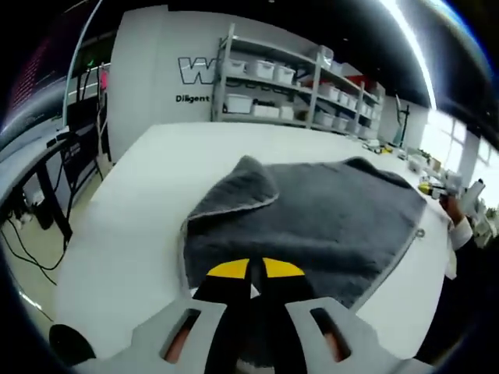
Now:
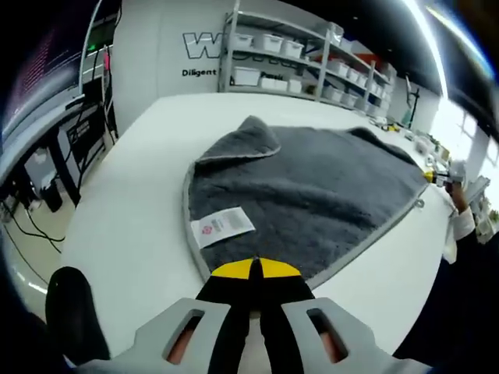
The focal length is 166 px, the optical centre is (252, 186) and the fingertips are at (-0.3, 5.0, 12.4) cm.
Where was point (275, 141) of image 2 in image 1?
[272, 187]
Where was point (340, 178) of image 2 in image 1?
[341, 223]
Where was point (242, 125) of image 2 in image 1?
[237, 168]
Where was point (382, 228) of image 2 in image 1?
[386, 271]
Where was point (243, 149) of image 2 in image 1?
[240, 199]
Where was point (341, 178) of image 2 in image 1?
[342, 222]
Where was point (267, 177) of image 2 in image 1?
[266, 231]
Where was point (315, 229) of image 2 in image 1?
[320, 287]
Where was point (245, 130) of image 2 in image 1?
[241, 176]
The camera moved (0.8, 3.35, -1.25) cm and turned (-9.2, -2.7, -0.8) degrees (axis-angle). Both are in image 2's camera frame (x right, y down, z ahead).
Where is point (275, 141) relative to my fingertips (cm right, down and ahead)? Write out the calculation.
In image 1: (272, 187)
Lens distortion: too large to triangulate
Depth ≈ 28.1 cm
Right of the camera ≈ 4.0 cm
Down from the camera ≈ -8.0 cm
From the fingertips = (right, down, depth) - fingertips = (4.0, -8.0, 28.1) - (-0.3, 5.0, 12.4) = (4.3, -13.0, 15.7) cm
Between the fingers? no
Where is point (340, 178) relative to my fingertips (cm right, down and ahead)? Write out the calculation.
In image 1: (341, 223)
Lens distortion: too large to triangulate
Depth ≈ 23.0 cm
Right of the camera ≈ 13.6 cm
Down from the camera ≈ -1.4 cm
From the fingertips = (right, down, depth) - fingertips = (13.6, -1.4, 23.0) - (-0.3, 5.0, 12.4) = (13.9, -6.4, 10.6) cm
Between the fingers? no
